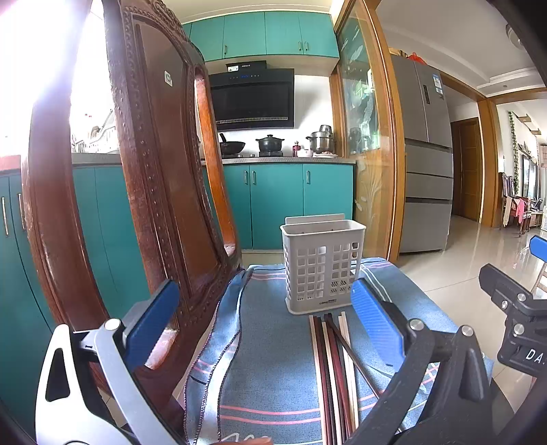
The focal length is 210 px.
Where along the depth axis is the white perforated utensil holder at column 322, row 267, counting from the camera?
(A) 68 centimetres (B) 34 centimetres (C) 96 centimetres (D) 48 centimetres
(B)
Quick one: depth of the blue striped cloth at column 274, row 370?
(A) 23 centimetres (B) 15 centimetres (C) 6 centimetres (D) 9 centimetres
(A)
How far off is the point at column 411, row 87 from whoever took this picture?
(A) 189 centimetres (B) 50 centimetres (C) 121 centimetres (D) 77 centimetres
(C)
